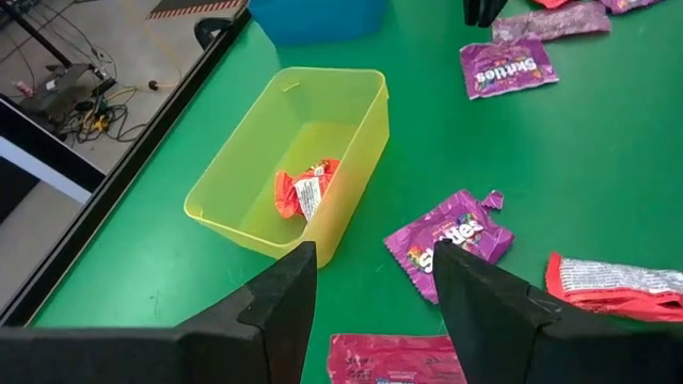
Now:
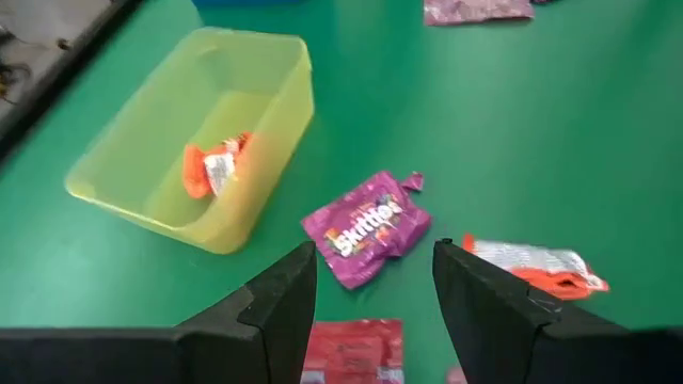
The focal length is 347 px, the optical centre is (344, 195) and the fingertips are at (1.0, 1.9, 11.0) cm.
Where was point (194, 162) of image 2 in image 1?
[284, 186]
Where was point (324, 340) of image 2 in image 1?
[412, 353]
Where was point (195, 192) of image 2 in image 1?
[286, 213]
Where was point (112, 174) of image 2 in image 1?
[218, 197]
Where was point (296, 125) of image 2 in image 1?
[374, 150]
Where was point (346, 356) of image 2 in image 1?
[435, 369]
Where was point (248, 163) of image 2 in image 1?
[334, 186]
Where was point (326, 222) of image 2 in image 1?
[408, 240]
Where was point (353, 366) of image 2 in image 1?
[443, 379]
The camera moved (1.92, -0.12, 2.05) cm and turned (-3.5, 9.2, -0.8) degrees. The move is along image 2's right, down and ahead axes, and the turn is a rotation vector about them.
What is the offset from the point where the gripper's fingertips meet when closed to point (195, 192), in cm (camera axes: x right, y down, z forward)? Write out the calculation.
Same point in image 1: (286, 213)
Lens distortion: small
Corrected for the turn = (286, 213) rotated by (3.5, -9.2, 0.8) degrees = (227, 191)
Shift in x = 227 - 195 = 32 px
Pixels from centre = 227 - 344 = -117 px
Depth = (focal length × move right - pixels from centre × move ahead) / shift = (347 × 1.92 - (-117) × 2.05) / 32 = (666.24 - (-239.85)) / 32 = 906.09 / 32 = 28.3 cm
Right of the camera = (x - centre x) × depth / focal length = (195 - 344) × 28.3 / 347 = -12.2 cm
Down from the camera = (y - centre y) × depth / focal length = (192 - 195) × 28.3 / 347 = -0.2 cm
Offset = (right, down, depth) - fingertips = (-12.2, -0.2, 28.3) - (1.0, 1.9, 11.0) = (-13.2, -2.1, 17.3) cm
Between the fingers? no
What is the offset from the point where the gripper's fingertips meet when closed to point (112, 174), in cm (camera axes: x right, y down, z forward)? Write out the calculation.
Same point in image 1: (218, 197)
Lens distortion: small
Corrected for the turn = (218, 197) rotated by (3.5, -9.2, 0.8) degrees = (150, 173)
Shift in x = 150 - 112 = 38 px
Pixels from centre = 150 - 344 = -194 px
Depth = (focal length × move right - pixels from centre × move ahead) / shift = (347 × 1.92 - (-194) × 2.05) / 38 = (666.24 - (-397.7)) / 38 = 1063.94 / 38 = 28.0 cm
Right of the camera ≈ -19.0 cm
Down from the camera ≈ -1.7 cm
Offset = (right, down, depth) - fingertips = (-19.0, -1.7, 28.0) - (1.0, 1.9, 11.0) = (-20.0, -3.6, 17.0) cm
Between the fingers? no
